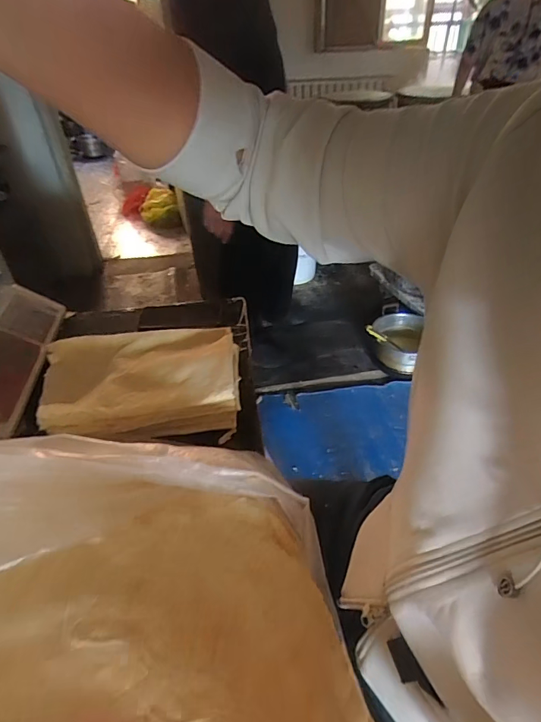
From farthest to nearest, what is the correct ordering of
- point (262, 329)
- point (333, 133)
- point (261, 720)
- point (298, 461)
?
point (262, 329) > point (298, 461) > point (261, 720) > point (333, 133)

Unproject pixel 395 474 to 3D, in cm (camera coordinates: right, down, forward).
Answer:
(42.8, 39.1, 144.1)

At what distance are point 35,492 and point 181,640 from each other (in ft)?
0.681

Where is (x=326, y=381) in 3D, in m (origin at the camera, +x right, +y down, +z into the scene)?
(0.247, 0.090, 1.840)

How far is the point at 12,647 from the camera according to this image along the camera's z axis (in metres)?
0.361

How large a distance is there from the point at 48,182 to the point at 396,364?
6.983 feet

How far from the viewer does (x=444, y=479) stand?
27.0cm

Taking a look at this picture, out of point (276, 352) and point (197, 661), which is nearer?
point (197, 661)

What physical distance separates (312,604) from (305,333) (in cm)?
174.4

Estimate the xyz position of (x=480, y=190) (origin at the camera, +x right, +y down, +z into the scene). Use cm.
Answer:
(11.2, -9.1, 22.4)

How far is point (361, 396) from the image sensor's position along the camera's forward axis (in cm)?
175.4

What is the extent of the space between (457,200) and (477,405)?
0.120m

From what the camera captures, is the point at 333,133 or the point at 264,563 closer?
the point at 333,133

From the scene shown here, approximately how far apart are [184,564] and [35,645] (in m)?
0.136

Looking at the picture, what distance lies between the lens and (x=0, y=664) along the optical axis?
0.353 metres

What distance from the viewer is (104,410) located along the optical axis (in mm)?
573

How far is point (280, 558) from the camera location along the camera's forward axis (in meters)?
0.421

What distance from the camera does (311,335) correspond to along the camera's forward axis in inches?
82.13

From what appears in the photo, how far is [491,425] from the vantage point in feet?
0.804

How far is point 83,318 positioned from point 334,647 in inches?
29.33

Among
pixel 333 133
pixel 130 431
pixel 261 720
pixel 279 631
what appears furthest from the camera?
pixel 130 431

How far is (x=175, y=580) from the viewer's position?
403 millimetres

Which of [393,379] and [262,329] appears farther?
[262,329]
